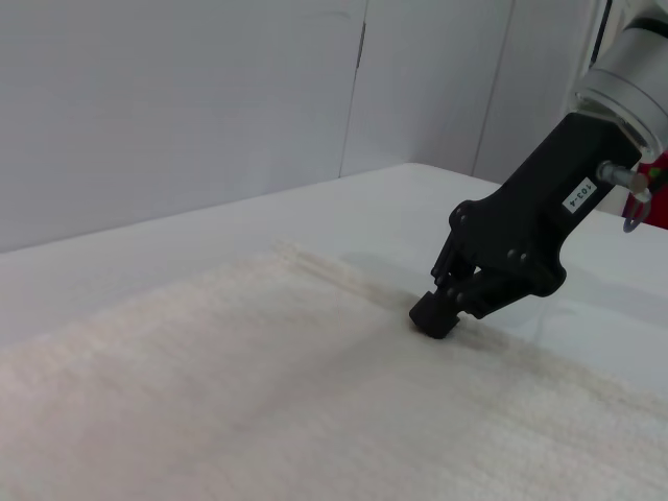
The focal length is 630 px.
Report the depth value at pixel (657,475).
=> The camera is 27.8 cm from pixel (657,475).
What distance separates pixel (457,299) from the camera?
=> Maybe 33.7 cm.
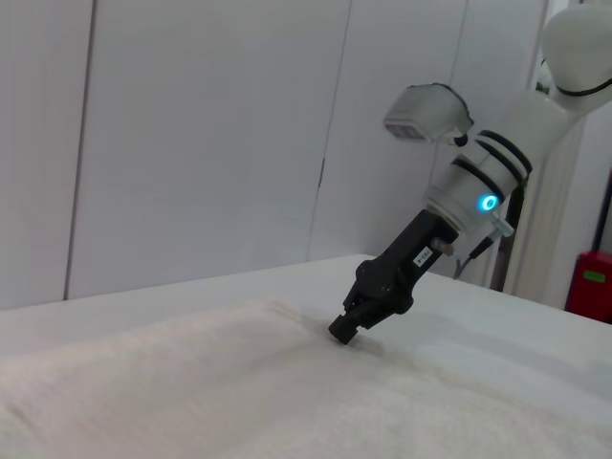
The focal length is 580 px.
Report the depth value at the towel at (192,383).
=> The camera is 42.3 cm from the towel at (192,383).
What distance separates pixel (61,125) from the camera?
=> Maybe 51.6 cm.
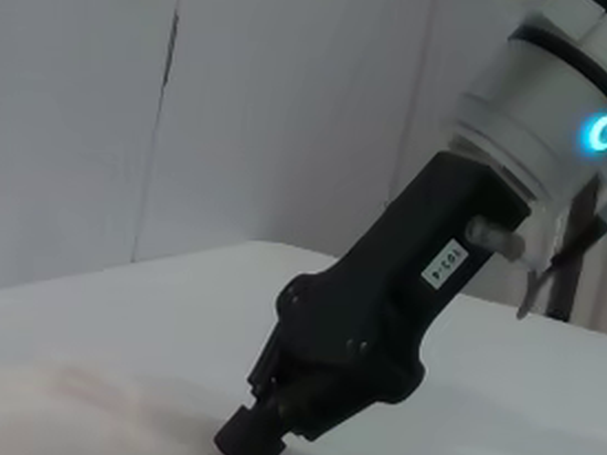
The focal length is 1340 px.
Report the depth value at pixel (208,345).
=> The camera is 69.8 cm from pixel (208,345).
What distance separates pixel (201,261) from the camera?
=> Maybe 89.5 cm.
